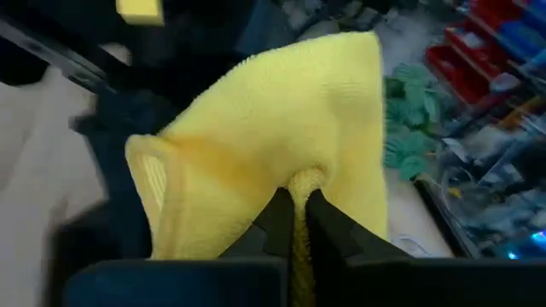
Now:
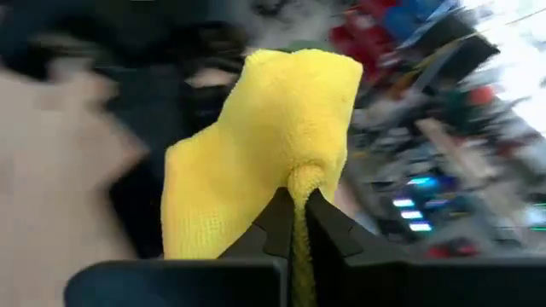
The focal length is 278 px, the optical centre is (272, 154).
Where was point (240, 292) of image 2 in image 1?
on the gripper
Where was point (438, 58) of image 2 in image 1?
out of view
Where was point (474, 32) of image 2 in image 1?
out of view
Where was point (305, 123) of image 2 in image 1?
moved
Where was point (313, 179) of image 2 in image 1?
moved
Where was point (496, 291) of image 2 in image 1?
on the gripper
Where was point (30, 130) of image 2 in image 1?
hidden
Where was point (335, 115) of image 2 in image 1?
moved
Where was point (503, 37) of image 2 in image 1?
out of view
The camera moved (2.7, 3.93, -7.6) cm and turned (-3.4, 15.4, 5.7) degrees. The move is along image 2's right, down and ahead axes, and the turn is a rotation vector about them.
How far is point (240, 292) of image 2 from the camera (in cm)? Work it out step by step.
In image 1: it moves with the camera, so can't triangulate
Depth ~ 3.5 cm
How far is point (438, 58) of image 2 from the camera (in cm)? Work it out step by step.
In image 1: out of view, so can't triangulate
Depth ~ 256.9 cm
